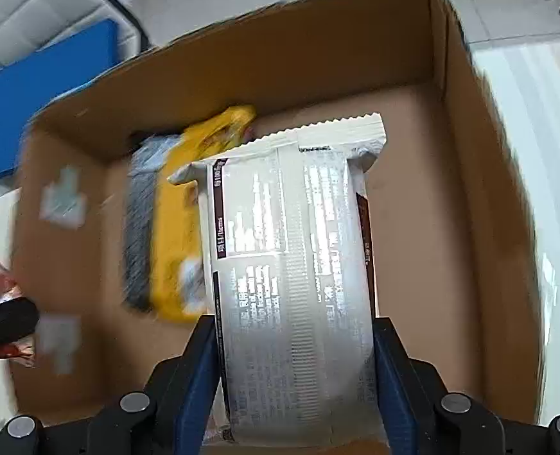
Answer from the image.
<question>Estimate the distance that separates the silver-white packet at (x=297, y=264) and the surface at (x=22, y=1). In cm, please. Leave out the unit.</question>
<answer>99.0</answer>
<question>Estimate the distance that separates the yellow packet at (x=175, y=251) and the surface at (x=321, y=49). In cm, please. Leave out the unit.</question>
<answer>16.5</answer>
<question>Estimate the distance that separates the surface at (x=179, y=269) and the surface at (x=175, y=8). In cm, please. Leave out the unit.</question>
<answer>154.5</answer>
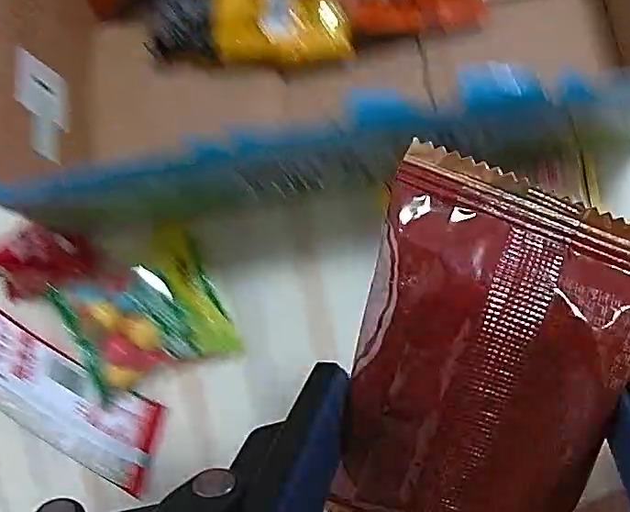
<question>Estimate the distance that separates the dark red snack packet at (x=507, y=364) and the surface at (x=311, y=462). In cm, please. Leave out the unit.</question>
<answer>4.3</answer>
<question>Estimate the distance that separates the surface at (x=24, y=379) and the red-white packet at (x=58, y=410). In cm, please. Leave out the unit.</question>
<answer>3.1</answer>
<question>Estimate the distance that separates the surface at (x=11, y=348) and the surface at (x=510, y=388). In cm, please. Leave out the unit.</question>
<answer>32.8</answer>
